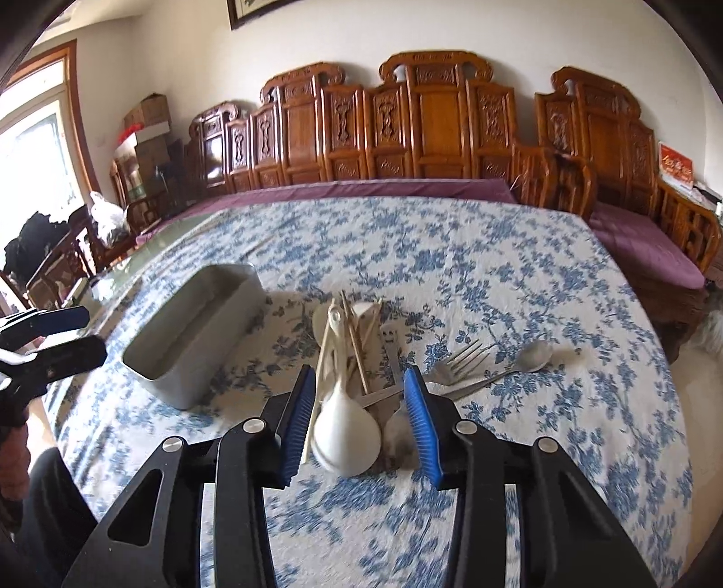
Give me the depth of point [382, 408]. Answer: 0.233 m.
Estimate depth: point [443, 464]. Answer: 0.065 m.
dist point [313, 376] to point [189, 386]? Answer: 0.209 m.
Depth of point [313, 376] from the viewer? Answer: 0.117 m.
How much distance lies between point [147, 328] and point [368, 429], point to point? Answer: 0.310 m.
how far away is point [189, 386] from the camera in this shot Answer: 0.243 m.
Along the viewing direction, how far away is point [389, 429]? Answer: 0.207 m.
How far from point [382, 408] is point [443, 464]? Answer: 0.174 m.
